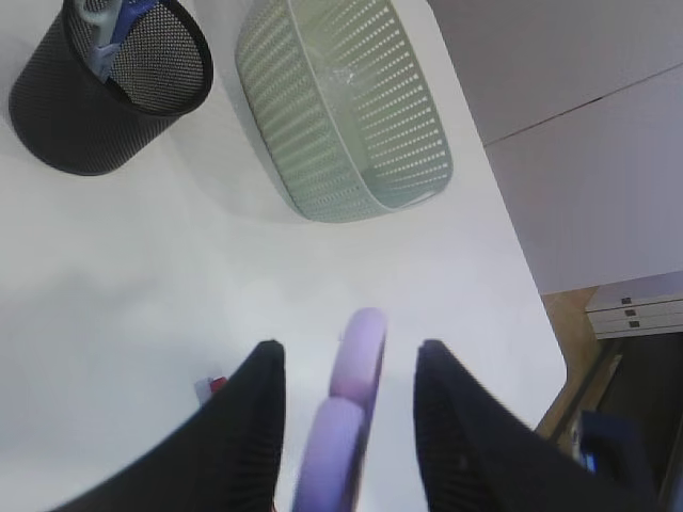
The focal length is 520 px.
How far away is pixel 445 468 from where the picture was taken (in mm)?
93

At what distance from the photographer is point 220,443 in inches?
3.05

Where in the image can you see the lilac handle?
[351, 408]

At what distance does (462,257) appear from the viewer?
2.130ft

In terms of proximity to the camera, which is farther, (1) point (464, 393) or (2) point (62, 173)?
(2) point (62, 173)

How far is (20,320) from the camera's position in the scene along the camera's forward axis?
300 mm

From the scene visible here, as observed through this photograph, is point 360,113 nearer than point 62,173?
No

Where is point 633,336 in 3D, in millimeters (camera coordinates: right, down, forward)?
(1565, 527, 2851)

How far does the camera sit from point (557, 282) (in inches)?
51.97

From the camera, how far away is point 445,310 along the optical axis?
59.6cm

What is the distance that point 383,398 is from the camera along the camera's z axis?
0.489 m

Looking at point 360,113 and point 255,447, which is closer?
point 255,447

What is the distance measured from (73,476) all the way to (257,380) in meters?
0.267

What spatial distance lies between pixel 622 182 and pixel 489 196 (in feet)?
1.911

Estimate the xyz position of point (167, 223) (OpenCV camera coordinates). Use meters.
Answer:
(-0.126, -0.011, 0.378)

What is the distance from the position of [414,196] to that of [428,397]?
0.383 m

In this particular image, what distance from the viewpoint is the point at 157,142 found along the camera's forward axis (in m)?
0.390

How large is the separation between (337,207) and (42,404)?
0.801 ft
